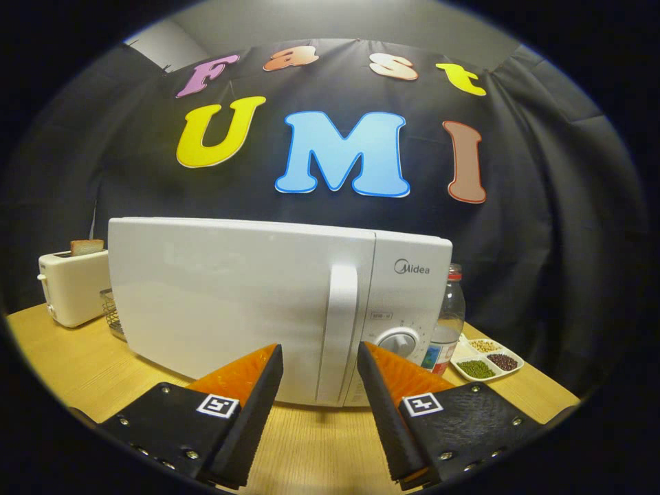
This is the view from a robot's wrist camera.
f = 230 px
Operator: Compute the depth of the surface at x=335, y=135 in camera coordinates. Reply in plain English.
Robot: The surface at x=335, y=135 has a depth from the camera of 53.0 centimeters.
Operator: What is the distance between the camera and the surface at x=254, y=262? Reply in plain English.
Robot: From where the picture was taken, the surface at x=254, y=262 is about 17.1 centimeters away.
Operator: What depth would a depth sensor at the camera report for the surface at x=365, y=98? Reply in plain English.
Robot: From the viewpoint of this photo, the surface at x=365, y=98 is 52.7 centimeters away.
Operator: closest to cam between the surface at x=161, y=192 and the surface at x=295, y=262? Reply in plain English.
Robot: Depth-wise, of the surface at x=161, y=192 and the surface at x=295, y=262, the nearer is the surface at x=295, y=262.
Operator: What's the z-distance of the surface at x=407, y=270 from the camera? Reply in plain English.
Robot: From the viewpoint of this photo, the surface at x=407, y=270 is 17.4 centimeters away.
